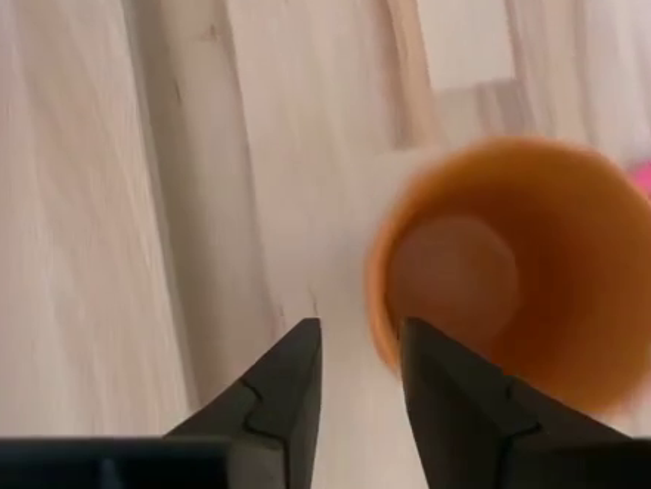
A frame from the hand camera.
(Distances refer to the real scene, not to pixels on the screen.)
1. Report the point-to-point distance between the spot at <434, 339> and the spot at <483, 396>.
Around 0.024 m.
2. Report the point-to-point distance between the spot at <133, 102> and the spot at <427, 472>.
Around 0.176 m.
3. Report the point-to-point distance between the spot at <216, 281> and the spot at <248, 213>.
Around 0.037 m.
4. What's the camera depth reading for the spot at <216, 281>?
I'd estimate 0.236 m.
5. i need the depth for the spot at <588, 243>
Depth: 0.170 m.
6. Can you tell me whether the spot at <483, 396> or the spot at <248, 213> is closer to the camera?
The spot at <483, 396> is closer to the camera.
